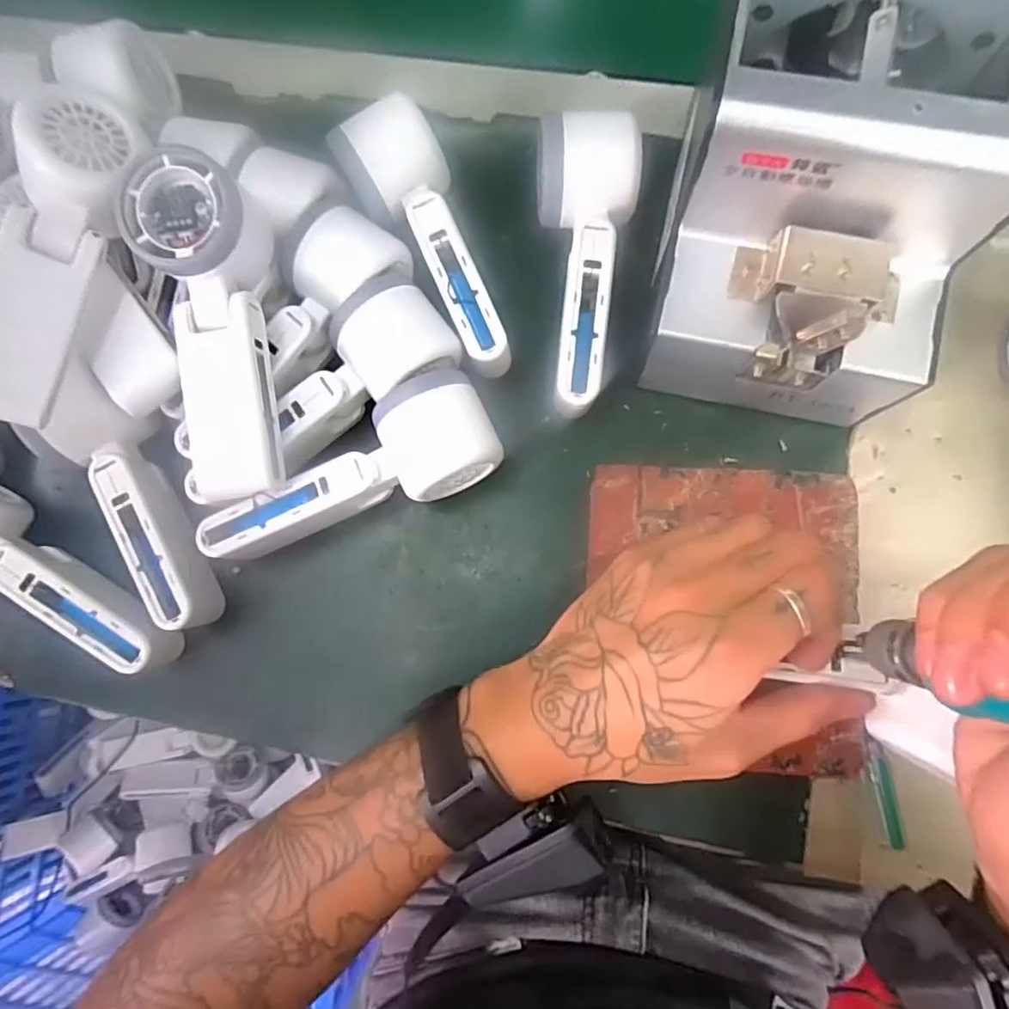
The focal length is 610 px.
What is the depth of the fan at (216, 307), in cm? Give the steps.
Edges: (171, 144), (268, 492)
True span ≈ 18.2 cm
Span in the image = √((268 − 171)² + (492 − 144)²) = 361 px
Distance = focal length × true span ÷ span in the image = 610 × 18.2 ÷ 361 = 30.8 cm
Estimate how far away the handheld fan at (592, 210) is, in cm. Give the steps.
Edges: (585, 111), (585, 412)
True span ≈ 16.7 cm
Span in the image = 412 − 111 = 301 px
Distance = focal length × true span ÷ span in the image = 610 × 16.7 ÷ 301 = 33.8 cm
